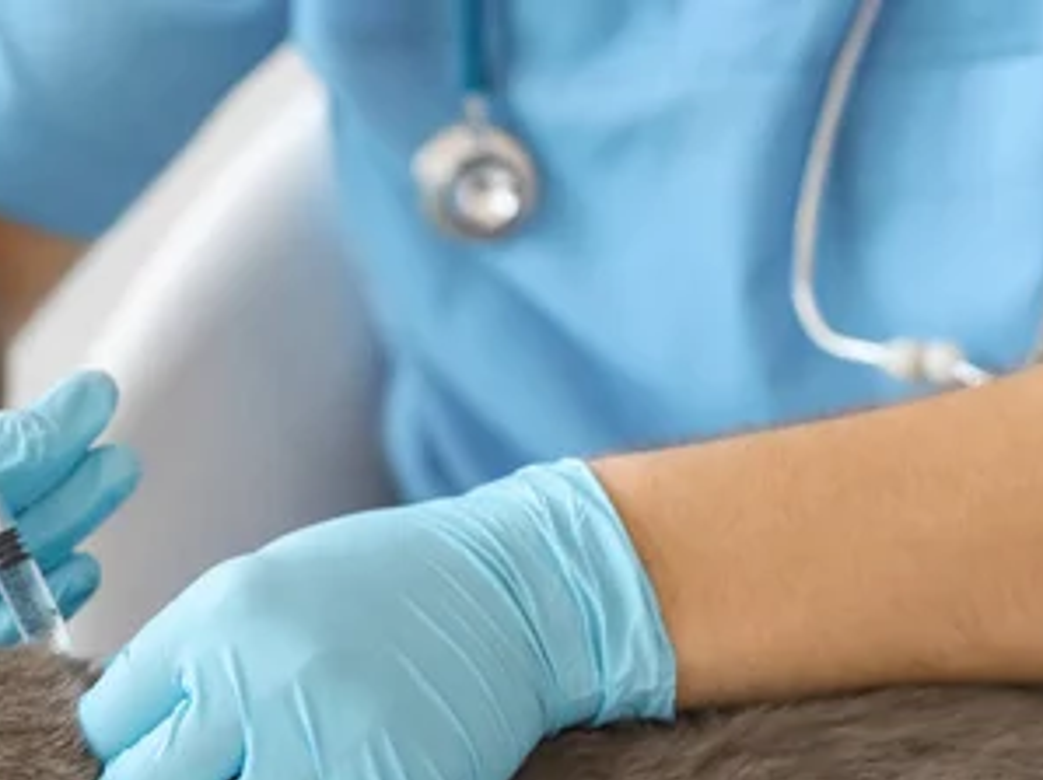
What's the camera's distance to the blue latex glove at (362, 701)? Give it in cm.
92.1 centimetres.
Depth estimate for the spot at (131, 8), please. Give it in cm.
116.6 centimetres.
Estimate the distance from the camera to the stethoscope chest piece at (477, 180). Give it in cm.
111.7 centimetres.
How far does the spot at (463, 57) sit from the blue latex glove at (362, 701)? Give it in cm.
29.0 centimetres.
